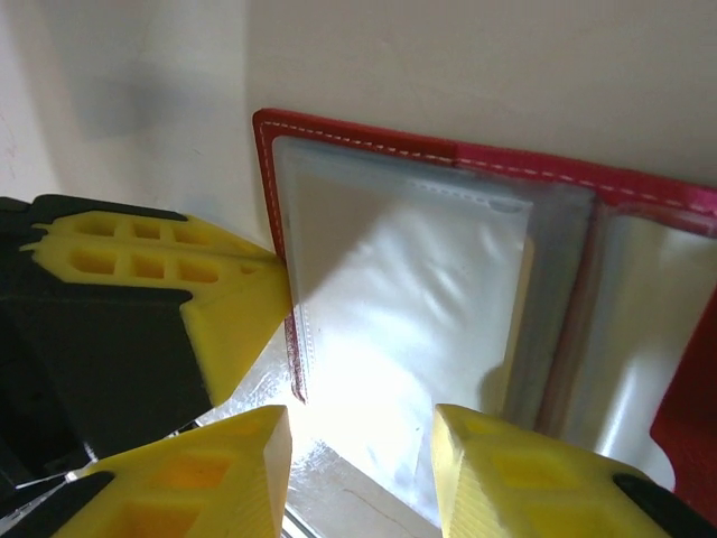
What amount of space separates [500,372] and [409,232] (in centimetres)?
3.1

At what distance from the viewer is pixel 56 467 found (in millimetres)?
113

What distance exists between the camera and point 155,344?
10.0cm

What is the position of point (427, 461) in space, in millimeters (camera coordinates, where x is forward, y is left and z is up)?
(110, -18, -48)

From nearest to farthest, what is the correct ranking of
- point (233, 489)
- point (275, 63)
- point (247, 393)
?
point (233, 489)
point (275, 63)
point (247, 393)

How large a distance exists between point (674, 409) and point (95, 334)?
10.9 centimetres

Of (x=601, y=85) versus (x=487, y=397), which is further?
(x=487, y=397)

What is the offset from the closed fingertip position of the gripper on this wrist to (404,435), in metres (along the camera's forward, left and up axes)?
(0.018, -0.011, -0.009)

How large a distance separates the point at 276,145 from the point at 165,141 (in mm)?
74

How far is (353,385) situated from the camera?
0.120 meters

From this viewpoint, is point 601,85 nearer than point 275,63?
Yes

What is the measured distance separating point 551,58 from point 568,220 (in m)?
0.024

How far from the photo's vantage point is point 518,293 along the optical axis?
0.072 metres

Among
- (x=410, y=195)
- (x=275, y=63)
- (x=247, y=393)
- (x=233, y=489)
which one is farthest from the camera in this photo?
(x=247, y=393)

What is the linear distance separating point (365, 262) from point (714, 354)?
2.40 inches

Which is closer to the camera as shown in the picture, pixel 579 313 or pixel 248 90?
pixel 579 313

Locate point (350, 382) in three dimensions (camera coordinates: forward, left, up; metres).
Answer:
(0.120, 0.002, -0.031)

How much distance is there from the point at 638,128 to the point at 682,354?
1.34 inches

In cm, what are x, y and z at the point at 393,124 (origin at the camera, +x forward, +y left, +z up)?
(8.9, -0.8, 2.9)

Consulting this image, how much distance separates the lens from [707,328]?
0.202 feet

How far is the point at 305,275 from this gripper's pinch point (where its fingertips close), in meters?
0.041

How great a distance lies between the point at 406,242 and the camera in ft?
0.278

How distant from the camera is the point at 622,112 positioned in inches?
2.42

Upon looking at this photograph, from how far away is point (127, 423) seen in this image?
0.355 ft

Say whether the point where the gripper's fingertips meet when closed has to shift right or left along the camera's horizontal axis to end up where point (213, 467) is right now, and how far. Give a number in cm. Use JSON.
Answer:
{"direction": "left", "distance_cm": 2.5}

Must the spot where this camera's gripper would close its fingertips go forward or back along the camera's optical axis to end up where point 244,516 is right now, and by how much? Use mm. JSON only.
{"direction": "back", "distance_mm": 34}

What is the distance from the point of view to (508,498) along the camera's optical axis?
5.8 cm
